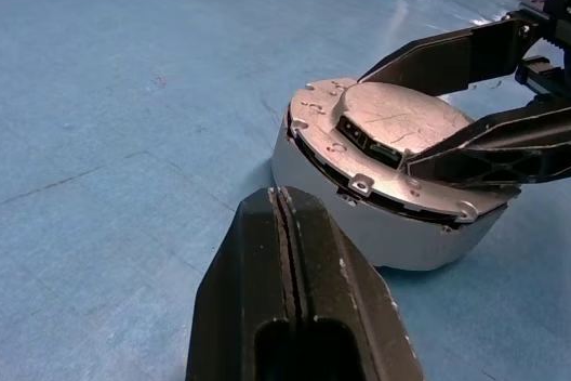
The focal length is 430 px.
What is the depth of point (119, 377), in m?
0.11
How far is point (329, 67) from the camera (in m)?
0.29
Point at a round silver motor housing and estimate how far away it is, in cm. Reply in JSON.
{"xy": [407, 222], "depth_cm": 13.9}
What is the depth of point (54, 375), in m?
0.11
